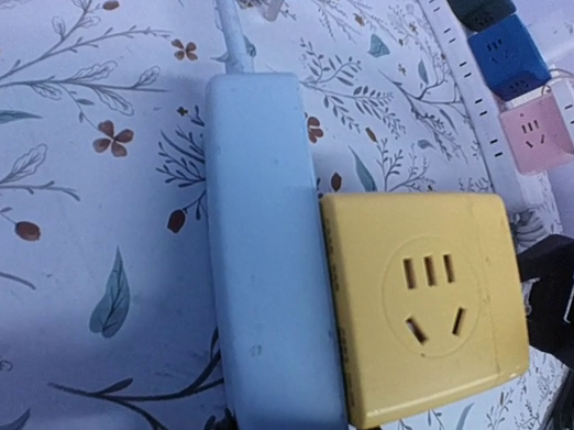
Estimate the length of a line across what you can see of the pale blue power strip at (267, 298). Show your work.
Real span ≈ 2.6 cm
Edges: (217, 305), (329, 290)
Span in the image = √((329 − 217)² + (305 − 290)²) = 113 px
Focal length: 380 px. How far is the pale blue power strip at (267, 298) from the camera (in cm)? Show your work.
Distance from the camera = focal length × real span ÷ span in the image = 380 × 2.6 ÷ 113 = 8.7 cm
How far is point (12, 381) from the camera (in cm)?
7.8
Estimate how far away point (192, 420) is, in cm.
10.9
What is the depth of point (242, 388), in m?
0.079
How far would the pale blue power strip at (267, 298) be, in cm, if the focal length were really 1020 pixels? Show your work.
Distance from the camera = focal length × real span ÷ span in the image = 1020 × 2.6 ÷ 113 = 23.5 cm
